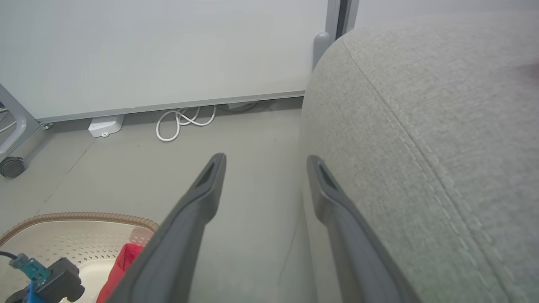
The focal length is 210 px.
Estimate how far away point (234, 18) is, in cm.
48.7
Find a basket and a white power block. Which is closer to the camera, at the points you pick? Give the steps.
Basket: at (84, 219), depth ~ 30.9 cm
White power block: at (105, 125), depth ~ 68.5 cm
Comparison: 30.9 < 68.5
Answer: basket
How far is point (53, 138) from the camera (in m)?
0.707
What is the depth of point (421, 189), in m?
0.101
